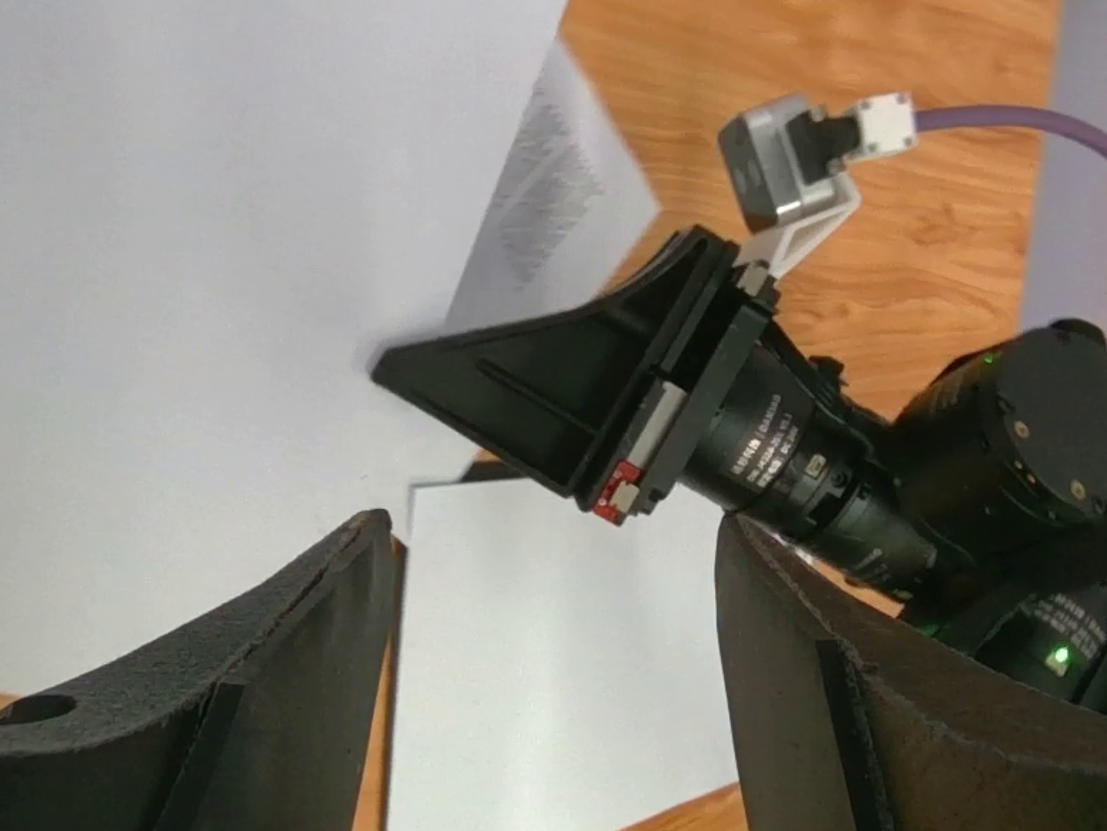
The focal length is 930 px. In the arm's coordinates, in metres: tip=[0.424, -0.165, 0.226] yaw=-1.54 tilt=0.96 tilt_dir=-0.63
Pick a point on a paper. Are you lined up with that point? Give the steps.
Paper: pixel (560, 706)
Spot straight below the gripper: (134, 390)
Offset right in the picture ≈ 0.199 m
Offset up in the picture ≈ -0.181 m
Picture right, in the arm's axes = (cos(yaw), sin(yaw)) = (cos(-1.54), sin(-1.54)) = (0.031, -1.000)
Picture up, in the arm's axes = (-sin(yaw), cos(yaw)) = (1.000, 0.031)
Move = offset right × picture right + offset up × picture up = 0.199 × (0.031, -1.000) + (-0.181) × (1.000, 0.031) = (-0.175, -0.205) m
Target = tip + move = (0.424, -0.165) + (-0.175, -0.205) = (0.249, -0.370) m
Distance to move = √((-0.175)² + (-0.205)²) = 0.270 m
Lined up (within 0.02 m)? 0.270 ≥ 0.02, so no
